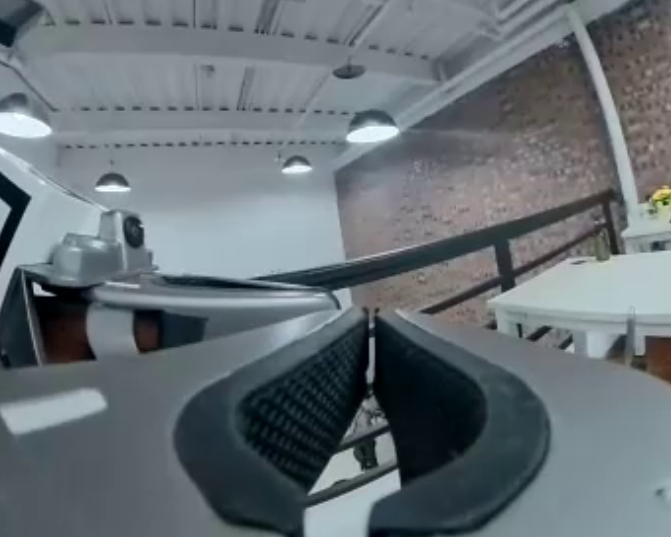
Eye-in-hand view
the spot at pixel (164,34)-the spot at pixel (289,81) closer to camera: The spot at pixel (164,34)
spatial distance the spot at pixel (484,81) to the spot at pixel (289,81): 259 centimeters
viewer distance to the spot at pixel (190,204): 515 centimeters
